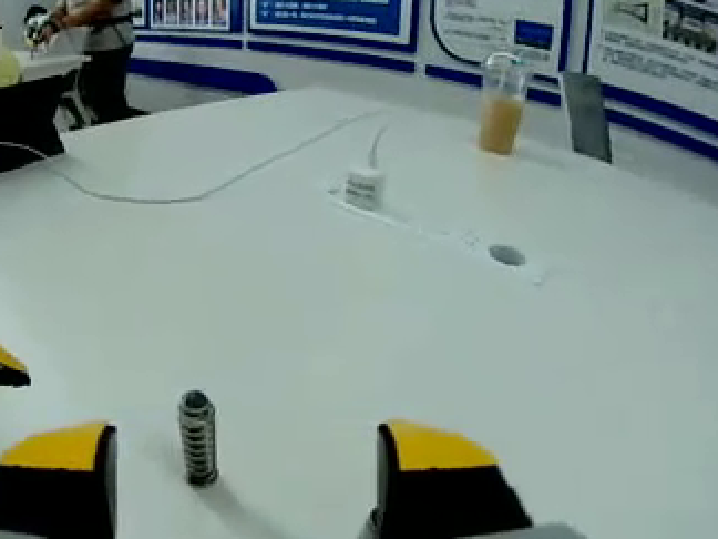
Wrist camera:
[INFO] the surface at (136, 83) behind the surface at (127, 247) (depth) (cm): 313
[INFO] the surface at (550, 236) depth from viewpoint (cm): 51
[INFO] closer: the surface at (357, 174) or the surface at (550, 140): surface at (357, 174)
